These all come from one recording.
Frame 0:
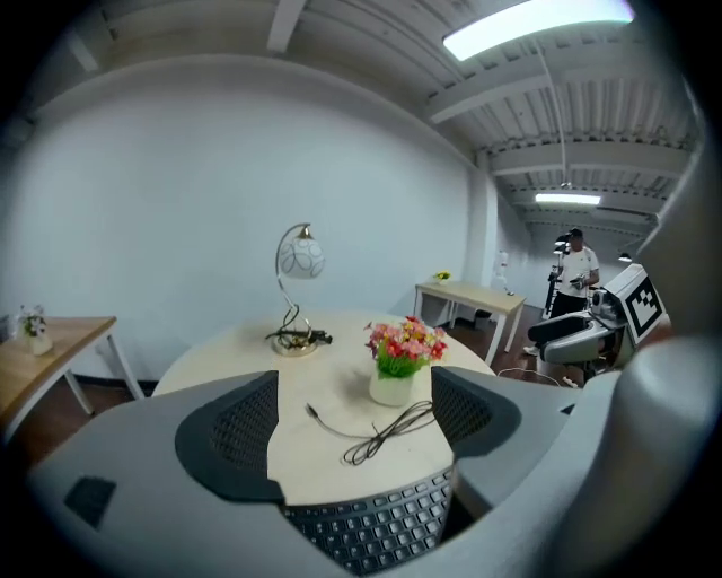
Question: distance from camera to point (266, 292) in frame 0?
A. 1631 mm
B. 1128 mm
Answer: B

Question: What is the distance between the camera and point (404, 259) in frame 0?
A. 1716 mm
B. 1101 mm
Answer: A

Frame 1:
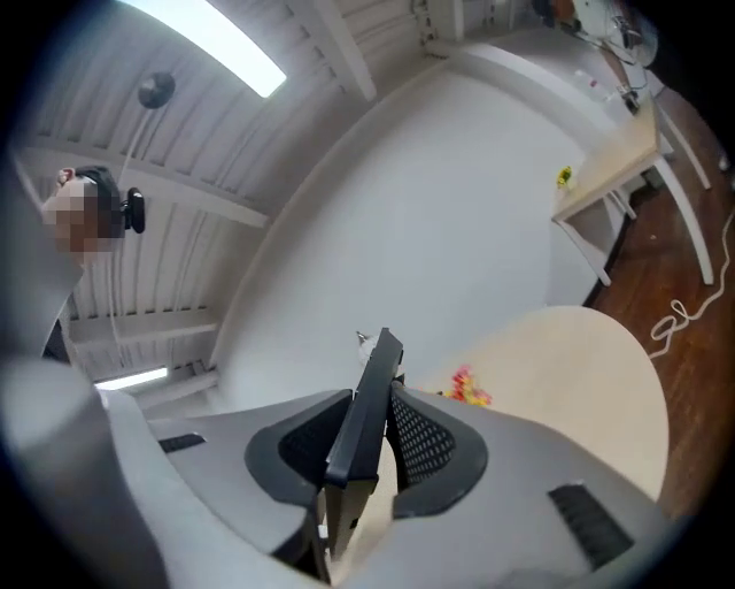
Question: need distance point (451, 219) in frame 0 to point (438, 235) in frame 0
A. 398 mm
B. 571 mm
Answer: A

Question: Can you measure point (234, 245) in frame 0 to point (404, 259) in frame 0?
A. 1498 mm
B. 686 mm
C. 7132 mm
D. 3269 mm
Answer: A

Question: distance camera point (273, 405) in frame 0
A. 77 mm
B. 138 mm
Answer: A

